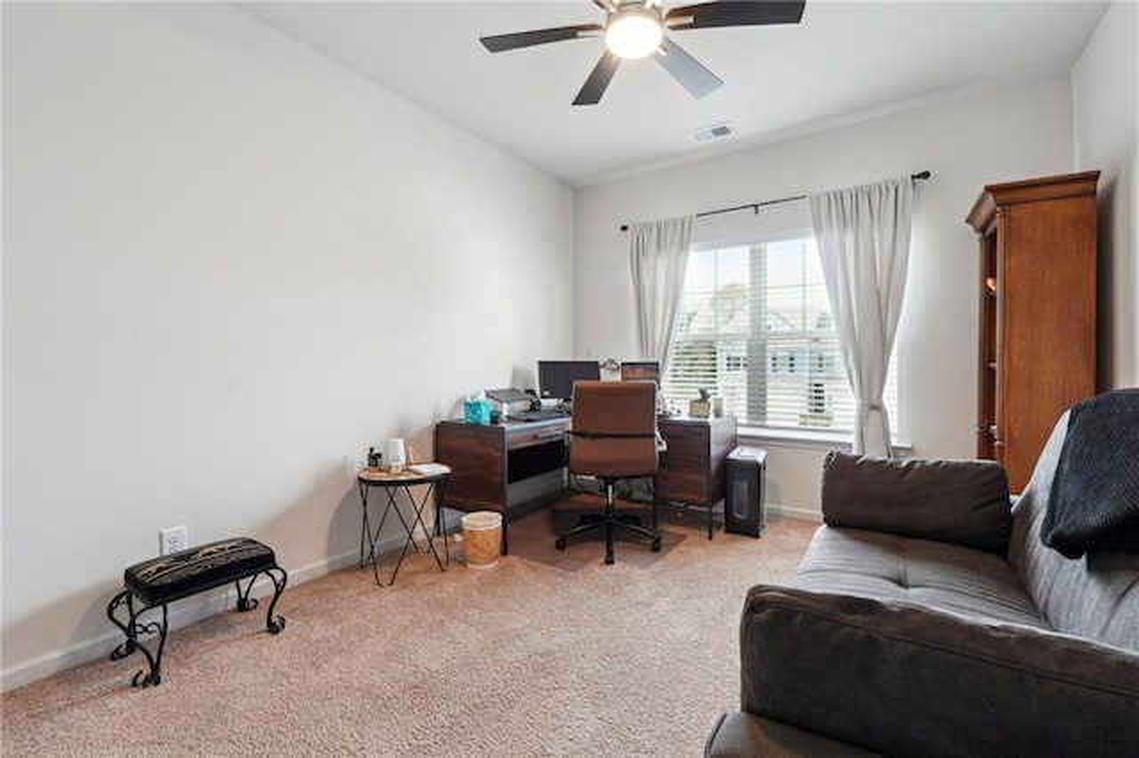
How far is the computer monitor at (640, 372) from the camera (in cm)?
406.2
